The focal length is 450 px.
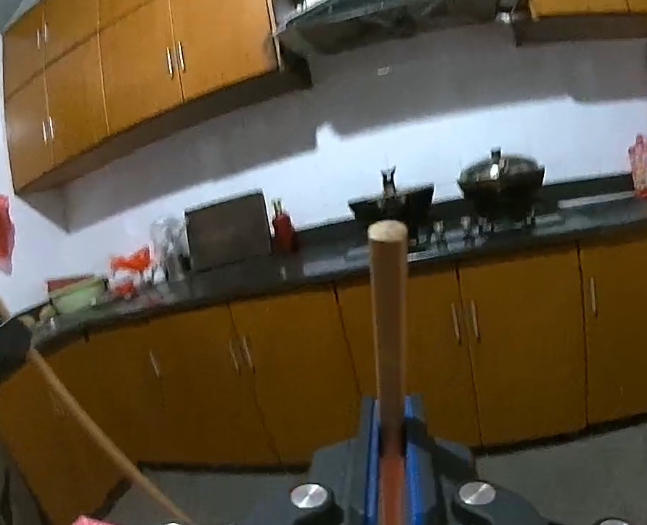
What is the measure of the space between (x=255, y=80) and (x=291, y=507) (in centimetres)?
171.5

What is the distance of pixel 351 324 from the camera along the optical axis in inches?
54.68

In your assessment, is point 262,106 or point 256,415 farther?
point 262,106

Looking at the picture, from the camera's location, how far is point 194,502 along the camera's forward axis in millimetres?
1529

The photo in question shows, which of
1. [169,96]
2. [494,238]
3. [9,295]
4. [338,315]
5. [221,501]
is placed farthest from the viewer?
[9,295]

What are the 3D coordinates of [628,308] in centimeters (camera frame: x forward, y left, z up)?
(114.8, -94.1, -13.0)

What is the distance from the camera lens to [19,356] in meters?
0.183

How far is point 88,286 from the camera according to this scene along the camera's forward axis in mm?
2082

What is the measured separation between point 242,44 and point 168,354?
118.6cm

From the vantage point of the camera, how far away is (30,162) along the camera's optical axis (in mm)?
1911

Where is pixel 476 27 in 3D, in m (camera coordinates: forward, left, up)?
(1.620, -0.604, 1.009)

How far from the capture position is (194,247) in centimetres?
205.8

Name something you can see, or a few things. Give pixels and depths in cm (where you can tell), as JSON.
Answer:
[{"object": "kitchen counter", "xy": [611, 204]}, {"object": "range hood", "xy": [393, 1], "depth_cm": 131.2}]

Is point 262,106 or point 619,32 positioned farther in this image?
point 262,106

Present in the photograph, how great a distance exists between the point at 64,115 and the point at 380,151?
1.510 meters

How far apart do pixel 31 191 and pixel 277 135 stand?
4.773ft

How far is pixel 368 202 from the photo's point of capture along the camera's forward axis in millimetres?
1505

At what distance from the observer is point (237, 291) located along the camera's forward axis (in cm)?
147.7
